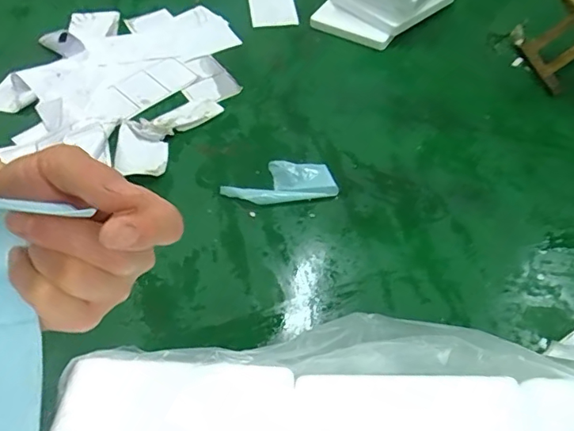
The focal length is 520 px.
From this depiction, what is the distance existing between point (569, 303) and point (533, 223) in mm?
215

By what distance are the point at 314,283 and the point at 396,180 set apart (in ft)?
1.099

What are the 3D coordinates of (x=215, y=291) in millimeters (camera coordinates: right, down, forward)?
(-142, 152, 1038)

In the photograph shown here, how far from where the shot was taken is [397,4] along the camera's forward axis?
4.682 ft

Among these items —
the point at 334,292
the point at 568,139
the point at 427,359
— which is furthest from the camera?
the point at 568,139

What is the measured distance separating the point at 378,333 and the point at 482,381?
0.150 m

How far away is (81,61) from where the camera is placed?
57.39 inches

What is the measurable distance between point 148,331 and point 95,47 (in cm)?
91.6

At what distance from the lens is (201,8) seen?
1591 millimetres

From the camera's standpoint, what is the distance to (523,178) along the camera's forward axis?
1.204 m

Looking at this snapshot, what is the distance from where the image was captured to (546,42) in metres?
1.467

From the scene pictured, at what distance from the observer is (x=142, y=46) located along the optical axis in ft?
4.969

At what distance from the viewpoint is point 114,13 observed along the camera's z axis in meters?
1.615

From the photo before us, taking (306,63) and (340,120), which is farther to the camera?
(306,63)

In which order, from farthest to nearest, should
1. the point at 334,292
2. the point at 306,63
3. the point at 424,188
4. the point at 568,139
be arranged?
the point at 306,63, the point at 568,139, the point at 424,188, the point at 334,292

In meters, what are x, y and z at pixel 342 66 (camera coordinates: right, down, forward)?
(0.170, -0.456, 1.572)

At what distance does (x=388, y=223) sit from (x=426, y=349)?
1.705ft

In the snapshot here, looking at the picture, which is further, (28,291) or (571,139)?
(571,139)

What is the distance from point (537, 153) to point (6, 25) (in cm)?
153.2

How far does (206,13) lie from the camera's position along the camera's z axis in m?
1.581

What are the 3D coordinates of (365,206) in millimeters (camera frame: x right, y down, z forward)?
(179, -20, 1171)

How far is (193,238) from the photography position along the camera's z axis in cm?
111.2

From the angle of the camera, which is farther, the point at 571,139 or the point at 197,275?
the point at 571,139
